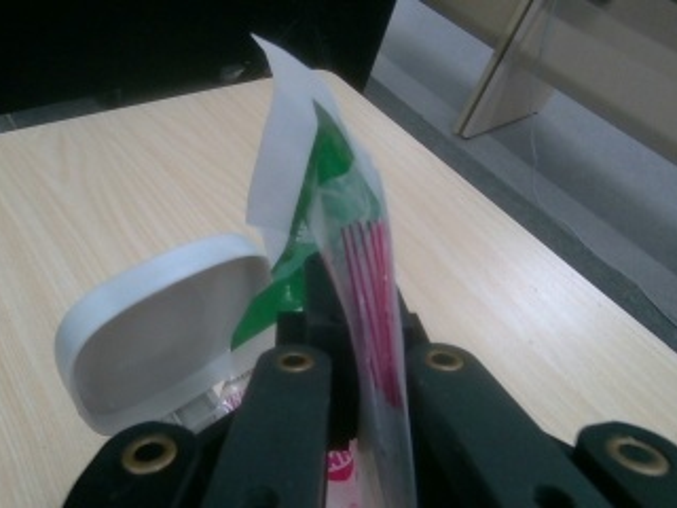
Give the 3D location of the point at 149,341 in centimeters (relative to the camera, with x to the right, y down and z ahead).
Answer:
(-5.9, 2.7, 13.9)

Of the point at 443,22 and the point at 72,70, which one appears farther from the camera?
the point at 443,22

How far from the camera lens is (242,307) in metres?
0.17

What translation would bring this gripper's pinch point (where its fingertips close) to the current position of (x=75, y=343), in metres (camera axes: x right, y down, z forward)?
(-0.067, 0.017, 0.000)

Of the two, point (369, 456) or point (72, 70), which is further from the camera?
point (72, 70)

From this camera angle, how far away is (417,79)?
198.3cm

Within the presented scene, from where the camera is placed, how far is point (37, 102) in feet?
2.54

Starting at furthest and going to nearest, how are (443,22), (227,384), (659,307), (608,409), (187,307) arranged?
(443,22) > (659,307) > (608,409) > (227,384) > (187,307)

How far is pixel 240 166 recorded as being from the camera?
43.0 centimetres

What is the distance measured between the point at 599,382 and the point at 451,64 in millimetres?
2035

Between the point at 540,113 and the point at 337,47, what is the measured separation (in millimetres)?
1211

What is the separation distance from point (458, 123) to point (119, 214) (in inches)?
61.71

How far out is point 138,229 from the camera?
0.35 m

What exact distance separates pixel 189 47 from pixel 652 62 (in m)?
1.20

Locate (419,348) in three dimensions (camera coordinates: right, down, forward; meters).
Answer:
(0.013, 0.015, 0.077)

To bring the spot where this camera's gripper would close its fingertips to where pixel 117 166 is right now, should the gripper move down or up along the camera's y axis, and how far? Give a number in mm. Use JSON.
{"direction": "up", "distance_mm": 84}

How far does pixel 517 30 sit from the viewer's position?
4.757 feet

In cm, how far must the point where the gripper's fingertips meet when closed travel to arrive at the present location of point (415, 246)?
31.4

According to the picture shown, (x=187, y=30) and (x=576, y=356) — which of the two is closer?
(x=576, y=356)

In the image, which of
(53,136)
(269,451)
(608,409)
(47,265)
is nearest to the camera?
(269,451)

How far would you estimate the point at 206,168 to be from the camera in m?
0.42

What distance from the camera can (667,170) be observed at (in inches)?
78.29

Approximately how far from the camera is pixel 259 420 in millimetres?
58

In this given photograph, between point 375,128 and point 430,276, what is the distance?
0.21 metres

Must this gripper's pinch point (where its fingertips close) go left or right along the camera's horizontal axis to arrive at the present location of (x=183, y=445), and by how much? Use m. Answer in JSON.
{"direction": "left", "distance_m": 0.018}

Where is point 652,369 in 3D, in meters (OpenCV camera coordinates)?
(0.254, 0.094, 0.396)

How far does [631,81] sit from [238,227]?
1389 millimetres
